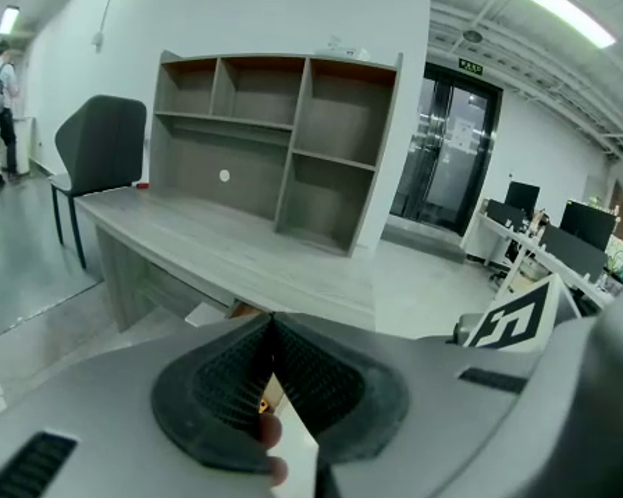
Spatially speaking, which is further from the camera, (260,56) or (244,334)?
(260,56)

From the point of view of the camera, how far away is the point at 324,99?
0.578m

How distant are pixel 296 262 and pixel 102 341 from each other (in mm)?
1044

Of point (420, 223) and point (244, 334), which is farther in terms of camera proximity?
point (420, 223)

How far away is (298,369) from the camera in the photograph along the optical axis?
9.6cm

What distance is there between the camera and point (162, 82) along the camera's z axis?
1.723 ft

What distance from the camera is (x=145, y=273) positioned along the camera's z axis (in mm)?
827

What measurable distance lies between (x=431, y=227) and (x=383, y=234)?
2.673 ft

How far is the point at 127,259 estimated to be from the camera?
0.693 m

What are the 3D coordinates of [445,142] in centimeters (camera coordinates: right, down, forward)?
(203.4, -145.2, 268.1)

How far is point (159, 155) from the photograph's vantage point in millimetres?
683

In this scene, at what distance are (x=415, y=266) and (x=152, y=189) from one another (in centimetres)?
281.8

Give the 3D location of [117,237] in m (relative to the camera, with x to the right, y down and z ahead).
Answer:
(-0.594, -0.014, 0.484)

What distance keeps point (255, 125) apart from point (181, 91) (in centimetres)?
41.9

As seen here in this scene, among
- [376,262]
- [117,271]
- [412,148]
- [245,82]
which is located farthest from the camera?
[412,148]

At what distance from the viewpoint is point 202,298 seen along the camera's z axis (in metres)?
0.850

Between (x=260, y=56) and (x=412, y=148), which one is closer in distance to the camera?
(x=260, y=56)

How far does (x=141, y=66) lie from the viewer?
0.594 meters

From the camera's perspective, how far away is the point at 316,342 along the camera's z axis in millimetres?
85

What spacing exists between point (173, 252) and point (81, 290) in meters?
0.692

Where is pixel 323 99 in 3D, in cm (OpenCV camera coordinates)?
(5.7, -47.6, 57.9)

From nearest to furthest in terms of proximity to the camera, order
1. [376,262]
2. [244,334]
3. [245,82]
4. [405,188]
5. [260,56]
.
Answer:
1. [244,334]
2. [260,56]
3. [245,82]
4. [376,262]
5. [405,188]

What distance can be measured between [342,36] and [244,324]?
0.818 meters
